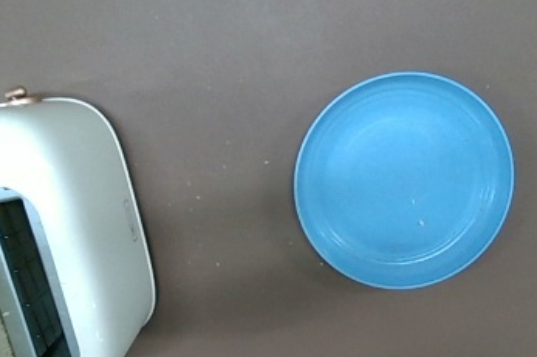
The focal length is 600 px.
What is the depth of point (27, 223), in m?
0.44
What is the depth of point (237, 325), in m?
0.60
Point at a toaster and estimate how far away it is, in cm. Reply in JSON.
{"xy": [31, 169], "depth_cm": 40.1}
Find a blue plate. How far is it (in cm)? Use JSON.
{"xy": [403, 169], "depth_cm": 55.1}
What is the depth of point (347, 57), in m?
0.53
